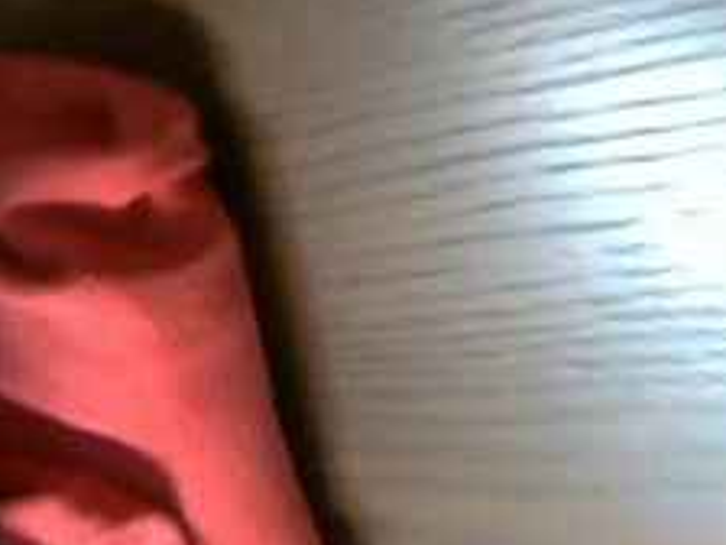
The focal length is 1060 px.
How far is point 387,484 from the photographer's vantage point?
9.41 inches

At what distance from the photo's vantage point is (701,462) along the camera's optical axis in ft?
0.66

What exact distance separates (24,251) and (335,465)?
0.09m

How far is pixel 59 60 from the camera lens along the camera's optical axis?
196mm

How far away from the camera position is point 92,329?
191mm

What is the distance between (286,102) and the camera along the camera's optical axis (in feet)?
0.61

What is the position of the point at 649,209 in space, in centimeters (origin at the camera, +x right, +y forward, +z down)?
(4.8, 17.0, -1.0)

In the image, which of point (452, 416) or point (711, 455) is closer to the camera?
point (711, 455)

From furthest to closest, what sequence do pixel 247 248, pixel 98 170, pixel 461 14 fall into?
pixel 247 248 > pixel 98 170 > pixel 461 14

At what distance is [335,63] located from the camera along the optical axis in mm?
176

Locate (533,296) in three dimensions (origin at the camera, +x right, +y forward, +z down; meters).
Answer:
(0.031, 0.191, 0.004)

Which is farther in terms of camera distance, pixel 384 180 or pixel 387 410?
pixel 387 410

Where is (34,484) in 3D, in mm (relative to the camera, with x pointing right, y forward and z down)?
(-58, 205, 38)

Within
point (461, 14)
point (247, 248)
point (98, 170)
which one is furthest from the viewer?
point (247, 248)

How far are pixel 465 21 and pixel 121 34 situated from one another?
65 millimetres

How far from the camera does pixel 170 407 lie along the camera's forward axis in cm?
20.2

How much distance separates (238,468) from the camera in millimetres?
213

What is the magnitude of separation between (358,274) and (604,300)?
4.7 centimetres

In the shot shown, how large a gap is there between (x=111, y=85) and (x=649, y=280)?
9.9 centimetres

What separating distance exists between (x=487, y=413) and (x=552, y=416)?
0.01m

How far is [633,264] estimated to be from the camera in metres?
0.18
